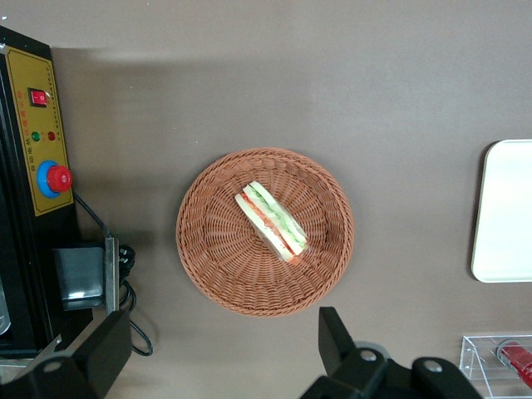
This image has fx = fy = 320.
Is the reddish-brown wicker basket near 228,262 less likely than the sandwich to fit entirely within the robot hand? yes
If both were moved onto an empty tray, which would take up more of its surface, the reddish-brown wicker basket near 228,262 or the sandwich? the reddish-brown wicker basket
